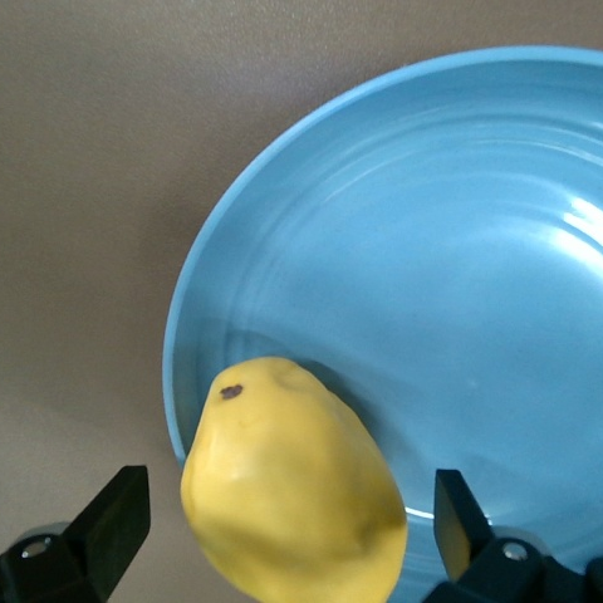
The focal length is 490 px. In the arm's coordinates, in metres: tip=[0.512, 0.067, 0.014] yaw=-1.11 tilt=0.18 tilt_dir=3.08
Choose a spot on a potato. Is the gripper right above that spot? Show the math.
Potato: at (294, 496)
Going straight down, the gripper lands at: (296, 480)
Error right in the picture: about 0.005 m
Error up in the picture: about 0.022 m (as if seen from straight overhead; perspective puts the point's pixel below the landing spot)
Picture right, in the arm's axes = (cos(yaw), sin(yaw)) = (cos(-1.11), sin(-1.11)) = (0.445, -0.896)
Picture up, in the arm's axes = (-sin(yaw), cos(yaw)) = (0.896, 0.445)
Move = error right * picture right + error up * picture up = 0.005 * (0.445, -0.896) + 0.022 * (0.896, 0.445) = (0.022, 0.005) m
Target = tip + move = (0.512, 0.067) + (0.022, 0.005) = (0.534, 0.072) m
Distance to move = sqrt(0.022^2 + 0.005^2) = 0.023 m
Lined up (within 0.02 m)? 0.023 >= 0.02, so no
